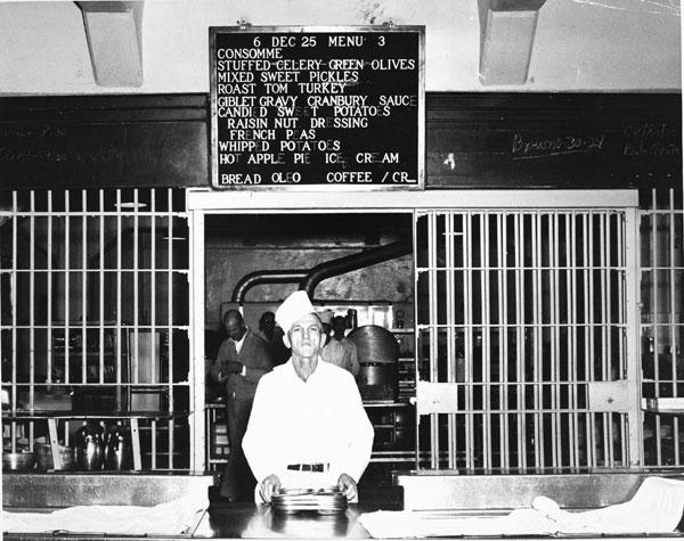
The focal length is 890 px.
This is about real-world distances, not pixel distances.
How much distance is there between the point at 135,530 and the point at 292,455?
3.47 feet

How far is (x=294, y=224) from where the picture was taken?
10703 mm

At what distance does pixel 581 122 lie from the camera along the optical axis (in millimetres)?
5469

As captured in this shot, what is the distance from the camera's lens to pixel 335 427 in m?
3.80

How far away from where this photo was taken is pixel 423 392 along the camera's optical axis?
5.48 m

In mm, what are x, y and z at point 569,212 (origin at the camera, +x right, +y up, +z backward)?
(1415, 362, -5539)

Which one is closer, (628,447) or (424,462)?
(628,447)

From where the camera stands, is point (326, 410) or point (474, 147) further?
point (474, 147)

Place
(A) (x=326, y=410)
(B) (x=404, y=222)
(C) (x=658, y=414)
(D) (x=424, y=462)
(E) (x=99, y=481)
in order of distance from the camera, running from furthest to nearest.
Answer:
1. (B) (x=404, y=222)
2. (D) (x=424, y=462)
3. (C) (x=658, y=414)
4. (A) (x=326, y=410)
5. (E) (x=99, y=481)

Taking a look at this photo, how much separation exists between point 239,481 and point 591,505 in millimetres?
4128

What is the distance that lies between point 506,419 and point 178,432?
4.83 meters

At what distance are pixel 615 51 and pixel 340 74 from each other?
171 cm

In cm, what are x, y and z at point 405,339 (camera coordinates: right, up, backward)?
(75, -82, -1056)

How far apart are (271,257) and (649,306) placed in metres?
5.48

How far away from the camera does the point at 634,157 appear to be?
5.49m

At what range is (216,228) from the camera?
422 inches

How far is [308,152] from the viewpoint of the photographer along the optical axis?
5.34 meters

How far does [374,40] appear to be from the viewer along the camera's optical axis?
5285 millimetres

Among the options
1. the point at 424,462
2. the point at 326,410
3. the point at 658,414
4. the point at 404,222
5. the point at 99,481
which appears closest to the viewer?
the point at 99,481

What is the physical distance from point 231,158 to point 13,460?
2.14 meters

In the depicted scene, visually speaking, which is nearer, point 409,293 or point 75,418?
point 75,418

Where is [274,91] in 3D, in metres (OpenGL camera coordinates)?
(-0.40, 1.07, -5.30)

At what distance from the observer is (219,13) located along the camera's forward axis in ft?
17.7
